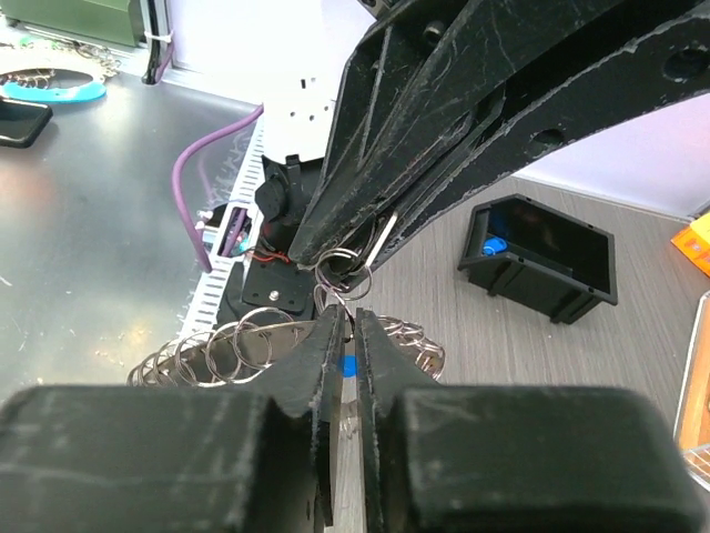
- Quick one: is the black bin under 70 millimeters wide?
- Nope.
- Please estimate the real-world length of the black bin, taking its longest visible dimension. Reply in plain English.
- 188 millimeters.
